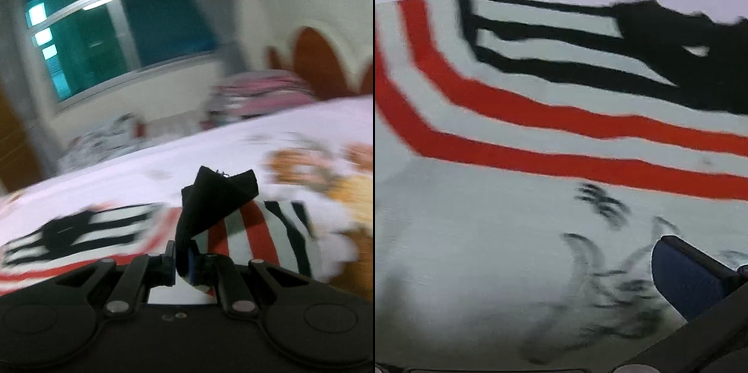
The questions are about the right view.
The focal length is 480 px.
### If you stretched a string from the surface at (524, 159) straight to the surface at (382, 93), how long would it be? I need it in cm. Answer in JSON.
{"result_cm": 9.1}

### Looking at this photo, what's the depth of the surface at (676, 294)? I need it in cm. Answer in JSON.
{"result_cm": 12.8}

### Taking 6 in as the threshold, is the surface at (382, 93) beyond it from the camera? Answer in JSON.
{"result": true}

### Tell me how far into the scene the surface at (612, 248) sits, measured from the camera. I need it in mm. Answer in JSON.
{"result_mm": 240}

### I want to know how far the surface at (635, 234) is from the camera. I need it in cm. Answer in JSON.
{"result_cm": 24.7}

